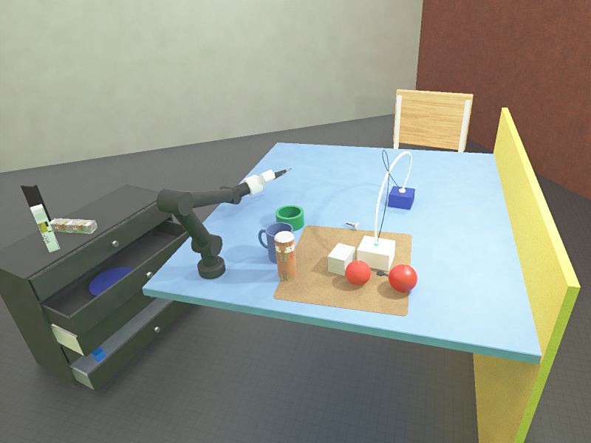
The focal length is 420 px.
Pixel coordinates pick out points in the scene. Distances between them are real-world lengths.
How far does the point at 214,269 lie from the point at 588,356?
5.408ft

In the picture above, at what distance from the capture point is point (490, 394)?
140.1 cm

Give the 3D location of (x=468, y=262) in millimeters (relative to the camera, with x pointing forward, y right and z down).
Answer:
(1208, 494, 117)

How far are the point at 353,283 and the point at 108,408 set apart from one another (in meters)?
1.23

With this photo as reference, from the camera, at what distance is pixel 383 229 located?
1.39m

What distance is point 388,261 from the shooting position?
1172mm

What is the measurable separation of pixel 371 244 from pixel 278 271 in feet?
0.91

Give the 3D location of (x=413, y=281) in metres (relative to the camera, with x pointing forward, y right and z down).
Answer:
(1.078, 0.300, 0.153)

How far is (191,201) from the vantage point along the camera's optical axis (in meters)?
1.04

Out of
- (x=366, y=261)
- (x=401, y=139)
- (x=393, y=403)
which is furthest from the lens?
(x=401, y=139)

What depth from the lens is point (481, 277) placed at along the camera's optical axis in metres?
1.15

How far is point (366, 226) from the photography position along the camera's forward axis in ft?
4.62

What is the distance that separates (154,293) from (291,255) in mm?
406

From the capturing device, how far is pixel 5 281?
162.9 centimetres

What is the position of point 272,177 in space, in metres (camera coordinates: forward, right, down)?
(1.509, -0.080, -0.157)

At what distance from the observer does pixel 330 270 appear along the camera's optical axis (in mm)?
1201

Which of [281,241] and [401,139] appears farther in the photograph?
[401,139]

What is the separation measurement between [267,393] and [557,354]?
1251mm

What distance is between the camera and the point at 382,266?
3.905 feet

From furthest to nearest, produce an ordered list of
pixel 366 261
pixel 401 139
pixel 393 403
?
pixel 401 139 > pixel 393 403 > pixel 366 261

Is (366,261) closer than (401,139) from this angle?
Yes

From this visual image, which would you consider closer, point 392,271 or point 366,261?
point 392,271

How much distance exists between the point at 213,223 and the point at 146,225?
25.04 inches
